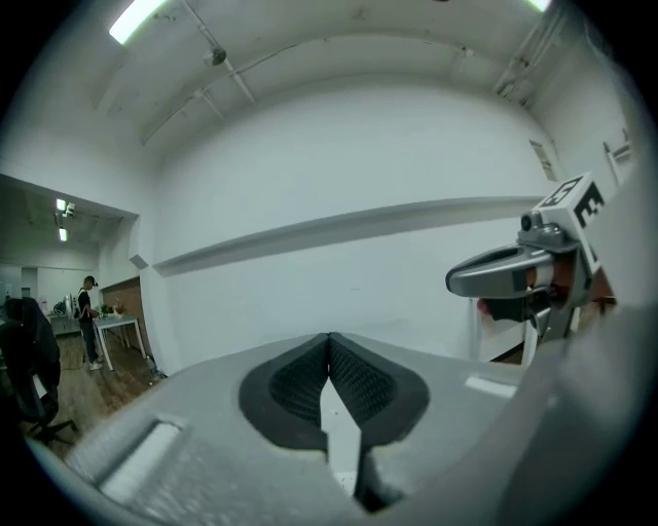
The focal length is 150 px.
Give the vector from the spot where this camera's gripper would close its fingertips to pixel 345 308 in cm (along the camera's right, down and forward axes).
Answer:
(11.9, 29.2, 95.1)

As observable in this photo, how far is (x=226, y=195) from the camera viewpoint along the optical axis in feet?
3.687

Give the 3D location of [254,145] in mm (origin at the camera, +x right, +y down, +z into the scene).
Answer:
(-655, -1025, 1119)

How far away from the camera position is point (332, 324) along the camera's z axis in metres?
1.058

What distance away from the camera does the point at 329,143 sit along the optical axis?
1011 mm

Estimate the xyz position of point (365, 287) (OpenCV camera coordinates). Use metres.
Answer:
(0.262, 0.191, 1.055)

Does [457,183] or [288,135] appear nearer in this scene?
[457,183]

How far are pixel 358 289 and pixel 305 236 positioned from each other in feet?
1.789

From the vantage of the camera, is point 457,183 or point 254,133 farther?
point 254,133

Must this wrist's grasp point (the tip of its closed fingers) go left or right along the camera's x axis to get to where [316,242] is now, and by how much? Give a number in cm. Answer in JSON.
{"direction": "left", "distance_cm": 9.5}

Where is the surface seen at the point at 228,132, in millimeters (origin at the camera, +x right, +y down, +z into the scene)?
(-1057, -1369, 1198)

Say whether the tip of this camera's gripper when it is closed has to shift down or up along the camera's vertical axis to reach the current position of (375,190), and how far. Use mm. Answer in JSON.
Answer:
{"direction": "up", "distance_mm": 509}

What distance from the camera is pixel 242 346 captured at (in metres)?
1.180

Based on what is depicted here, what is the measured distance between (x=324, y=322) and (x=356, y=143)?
1.340 metres

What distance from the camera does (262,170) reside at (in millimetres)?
1081

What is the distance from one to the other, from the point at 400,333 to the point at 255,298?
1079mm

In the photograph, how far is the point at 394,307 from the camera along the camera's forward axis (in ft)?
3.317

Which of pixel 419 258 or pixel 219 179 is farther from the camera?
pixel 219 179

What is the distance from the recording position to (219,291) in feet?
4.111

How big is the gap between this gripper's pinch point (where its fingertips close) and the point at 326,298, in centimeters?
100.4

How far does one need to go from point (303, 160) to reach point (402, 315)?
1337 millimetres

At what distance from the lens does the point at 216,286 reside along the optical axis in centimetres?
126.3

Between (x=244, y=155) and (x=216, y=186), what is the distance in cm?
37.6

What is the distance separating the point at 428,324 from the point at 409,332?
348 millimetres

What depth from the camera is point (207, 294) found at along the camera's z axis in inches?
50.38
